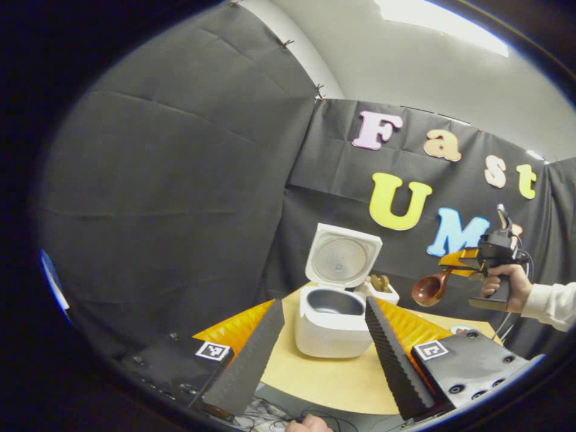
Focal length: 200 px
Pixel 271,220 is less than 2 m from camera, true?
Yes

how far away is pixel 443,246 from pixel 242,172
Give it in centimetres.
~120.4 cm

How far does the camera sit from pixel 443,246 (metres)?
~0.809 m

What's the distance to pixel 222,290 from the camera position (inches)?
~38.7 in

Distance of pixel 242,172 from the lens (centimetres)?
~94.6 cm

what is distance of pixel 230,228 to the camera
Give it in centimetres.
~96.8 cm

